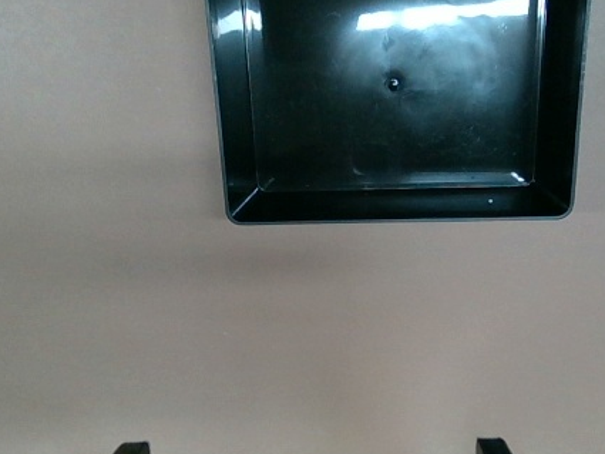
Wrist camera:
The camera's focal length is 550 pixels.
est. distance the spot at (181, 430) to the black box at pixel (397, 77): 51.9 centimetres.
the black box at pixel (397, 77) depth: 57.4 centimetres.
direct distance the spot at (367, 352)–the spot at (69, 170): 40.4 centimetres.
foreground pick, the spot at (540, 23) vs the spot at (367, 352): The spot at (540, 23).
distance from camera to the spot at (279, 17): 57.7 centimetres.
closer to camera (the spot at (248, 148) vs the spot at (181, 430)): The spot at (248, 148).
